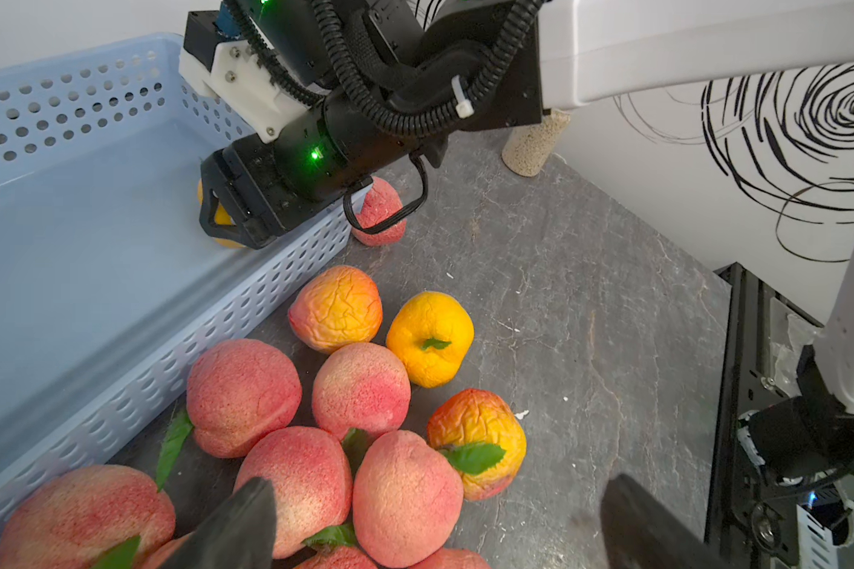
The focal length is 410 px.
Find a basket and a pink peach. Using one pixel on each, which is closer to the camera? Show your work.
Basket: at (51, 288), depth ≈ 30.2 cm
Pink peach: at (361, 391), depth ≈ 26.8 cm
Compare the depths: 26.8 < 30.2
Answer: pink peach
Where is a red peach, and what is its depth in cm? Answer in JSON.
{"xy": [244, 391], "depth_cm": 24.8}
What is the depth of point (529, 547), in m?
0.31
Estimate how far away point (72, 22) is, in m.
0.41
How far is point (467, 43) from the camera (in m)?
0.20
